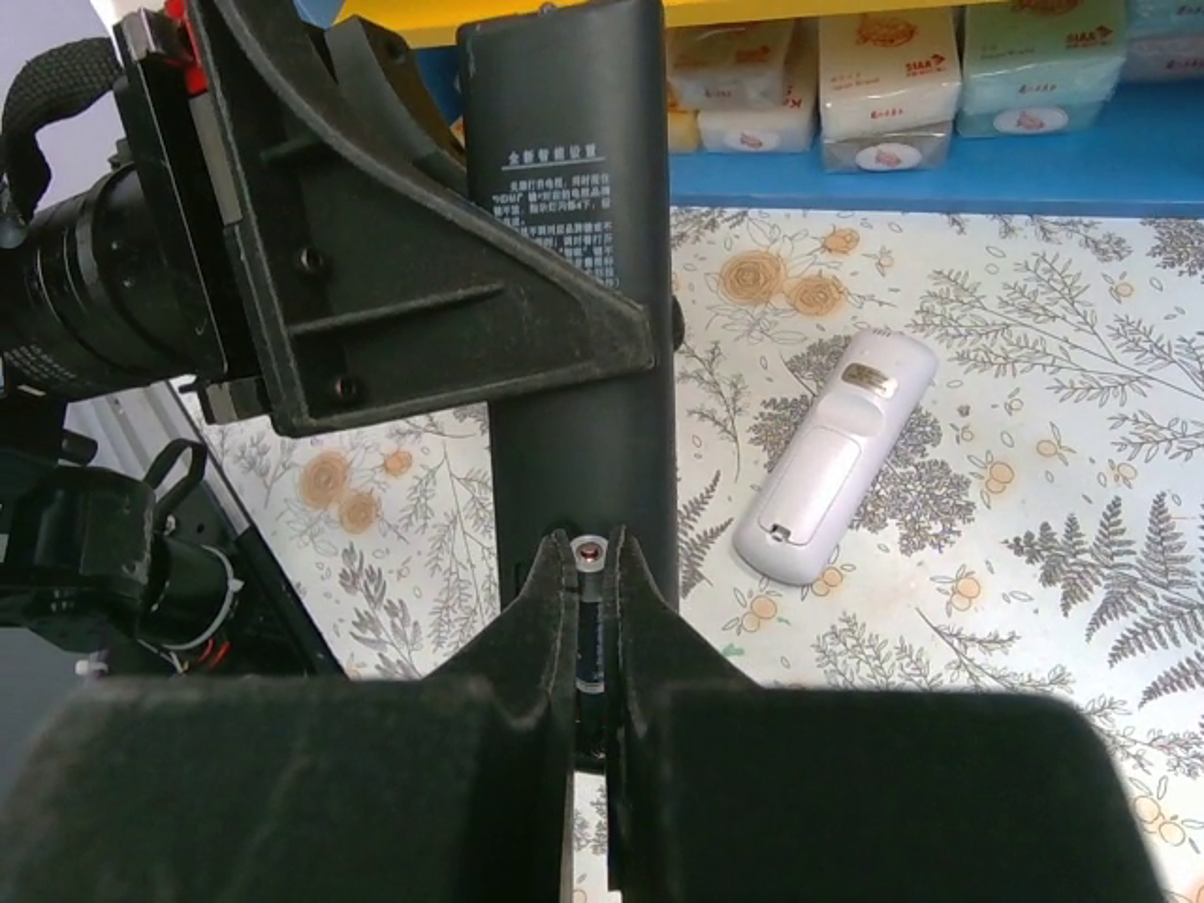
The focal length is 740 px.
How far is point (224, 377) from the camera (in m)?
0.166
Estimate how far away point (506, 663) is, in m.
0.085
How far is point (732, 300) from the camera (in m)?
0.441
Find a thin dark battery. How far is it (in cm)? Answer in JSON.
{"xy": [561, 83], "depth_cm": 15.2}
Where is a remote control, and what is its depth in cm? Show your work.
Pixel: (800, 516)
Edges: (764, 574), (909, 336)
Size in pixels = sqrt((909 - 764)**2 + (574 - 336)**2) = 279 px
Actual size ~ 14.3 cm
Distance = focal length * actual size / size in pixels = 740 * 14.3 / 279 = 37.9 cm
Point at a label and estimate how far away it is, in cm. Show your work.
Pixel: (1039, 121)
Edges: (994, 121), (1067, 121)
Size in pixels = 1067 - 994 = 73 px
Actual size ~ 3.6 cm
Distance = focal length * actual size / size in pixels = 740 * 3.6 / 73 = 36.5 cm
